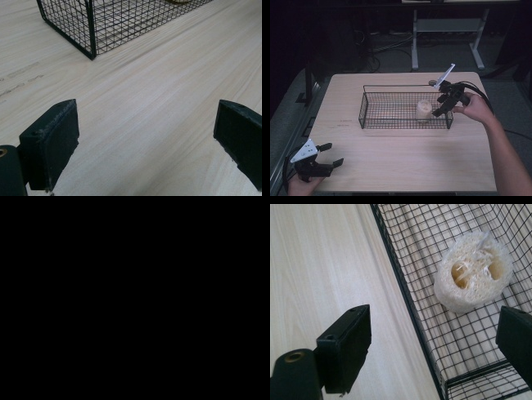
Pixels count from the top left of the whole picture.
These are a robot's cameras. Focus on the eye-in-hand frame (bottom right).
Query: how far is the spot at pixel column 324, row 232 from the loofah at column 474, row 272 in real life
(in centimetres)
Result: They're about 23.8 centimetres apart.
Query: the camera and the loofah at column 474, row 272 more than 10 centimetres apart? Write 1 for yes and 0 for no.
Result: 1
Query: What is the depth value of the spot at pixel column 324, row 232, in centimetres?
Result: Depth: 28.3 centimetres.
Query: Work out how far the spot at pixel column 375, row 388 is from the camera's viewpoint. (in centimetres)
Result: The camera is 22.7 centimetres from the spot at pixel column 375, row 388.
